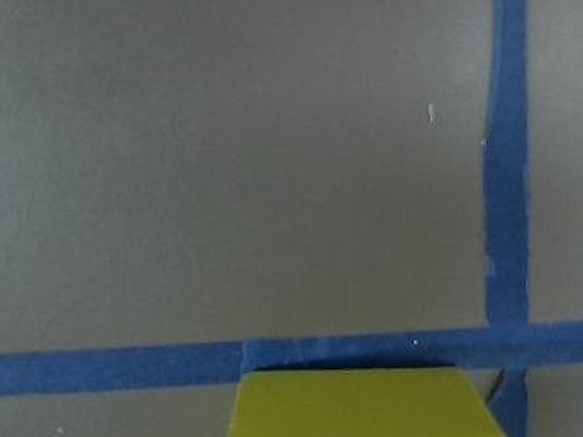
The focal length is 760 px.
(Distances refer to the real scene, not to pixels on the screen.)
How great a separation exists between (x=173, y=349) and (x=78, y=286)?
25 mm

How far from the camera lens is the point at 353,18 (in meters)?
0.162

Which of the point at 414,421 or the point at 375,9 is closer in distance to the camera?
the point at 414,421

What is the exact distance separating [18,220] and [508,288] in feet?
0.357

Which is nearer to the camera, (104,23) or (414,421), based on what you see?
(414,421)

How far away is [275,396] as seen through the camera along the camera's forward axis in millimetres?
151

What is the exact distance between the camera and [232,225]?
167mm

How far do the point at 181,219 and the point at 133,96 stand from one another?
28 mm

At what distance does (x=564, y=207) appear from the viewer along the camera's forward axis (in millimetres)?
167

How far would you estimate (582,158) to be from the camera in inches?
6.53

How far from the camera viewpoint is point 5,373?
17.1 centimetres

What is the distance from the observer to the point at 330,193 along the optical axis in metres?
0.167

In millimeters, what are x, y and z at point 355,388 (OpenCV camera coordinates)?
(13, 35, 154)

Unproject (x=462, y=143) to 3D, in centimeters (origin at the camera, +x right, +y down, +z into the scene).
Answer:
(3.7, -1.6, 16.5)

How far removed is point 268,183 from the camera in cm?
16.6

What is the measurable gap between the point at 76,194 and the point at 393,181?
2.71 inches

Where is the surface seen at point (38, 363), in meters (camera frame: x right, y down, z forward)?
(-0.057, 0.033, 0.171)

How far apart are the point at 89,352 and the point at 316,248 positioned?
56 millimetres

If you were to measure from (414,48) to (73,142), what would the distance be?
0.248 feet

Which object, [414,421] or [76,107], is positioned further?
[76,107]

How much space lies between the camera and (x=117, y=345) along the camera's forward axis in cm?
17.0
